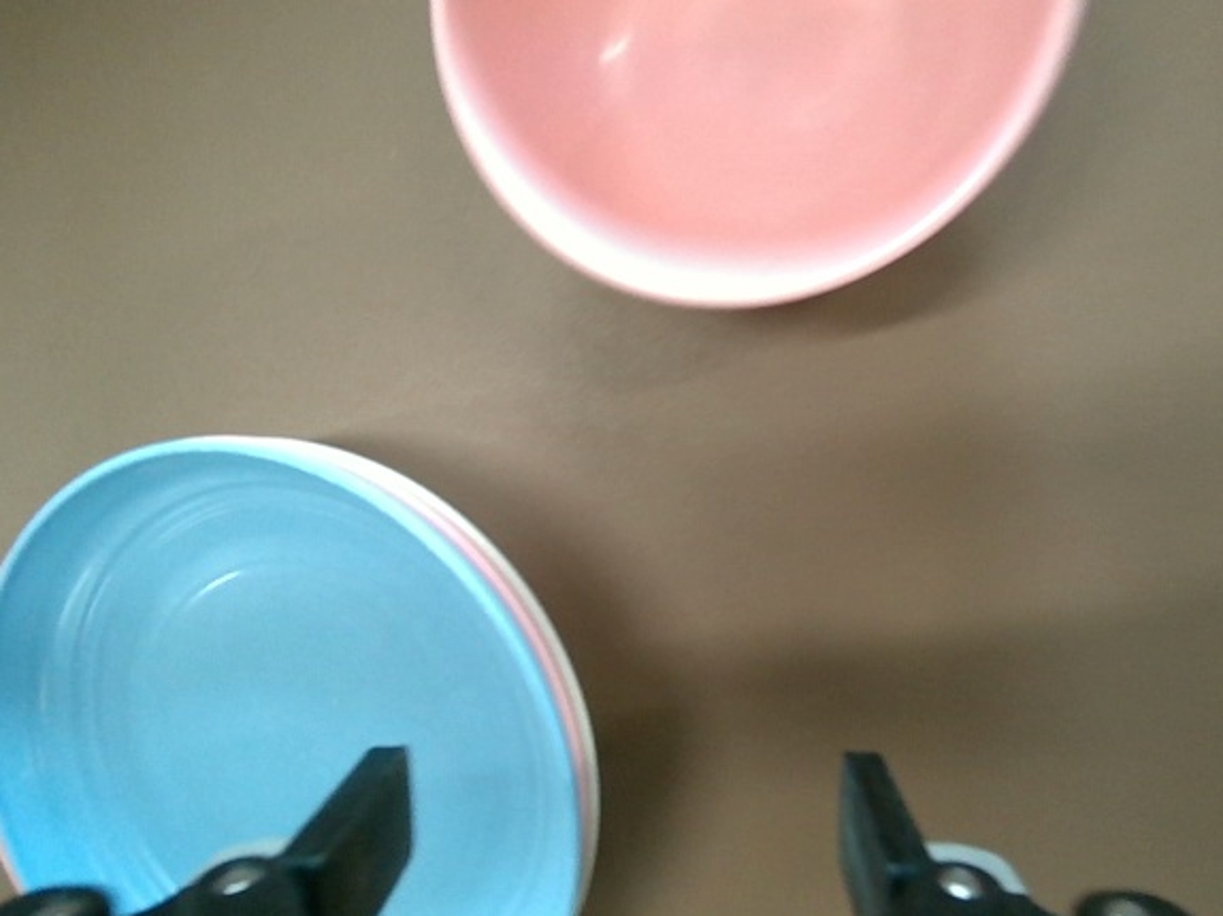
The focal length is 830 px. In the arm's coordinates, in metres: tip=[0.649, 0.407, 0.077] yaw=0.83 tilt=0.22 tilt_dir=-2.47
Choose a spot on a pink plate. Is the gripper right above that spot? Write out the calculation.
Pink plate: at (712, 135)
Where the gripper would land: (708, 660)
Error right in the picture ≈ 0.005 m
Error up in the picture ≈ 0.146 m
Picture right, in the arm's axes = (cos(yaw), sin(yaw)) = (cos(0.83), sin(0.83)) = (0.675, 0.738)
Picture up, in the arm's axes = (-sin(yaw), cos(yaw)) = (-0.738, 0.675)
Move = error right * picture right + error up * picture up = 0.005 * (0.675, 0.738) + 0.146 * (-0.738, 0.675) = (-0.104, 0.102) m
New position = tip + move = (0.649, 0.407) + (-0.104, 0.102) = (0.545, 0.509) m
Distance to move = sqrt((-0.104)^2 + 0.102^2) = 0.146 m
Lined up (within 0.02 m)? 0.146 >= 0.02, so no
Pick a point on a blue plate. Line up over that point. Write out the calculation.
Blue plate: at (229, 616)
Where the gripper would land: (708, 660)
Error right in the picture ≈ -0.147 m
Error up in the picture ≈ 0.012 m
Picture right, in the arm's axes = (cos(yaw), sin(yaw)) = (cos(0.83), sin(0.83)) = (0.675, 0.738)
Picture up, in the arm's axes = (-sin(yaw), cos(yaw)) = (-0.738, 0.675)
Move = error right * picture right + error up * picture up = -0.147 * (0.675, 0.738) + 0.012 * (-0.738, 0.675) = (-0.108, -0.100) m
New position = tip + move = (0.649, 0.407) + (-0.108, -0.100) = (0.541, 0.307) m
Distance to move = sqrt((-0.108)^2 + (-0.100)^2) = 0.147 m
Already lined up (within 0.02 m)? 0.147 >= 0.02, so no
